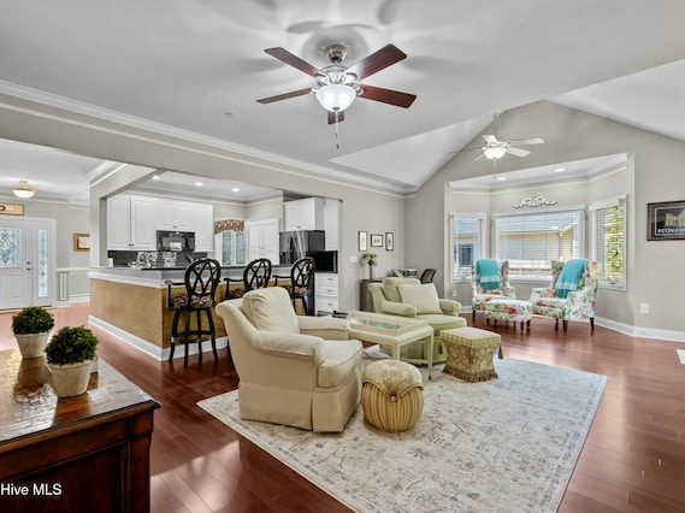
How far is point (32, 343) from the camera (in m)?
1.376
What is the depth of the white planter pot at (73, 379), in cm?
102.6
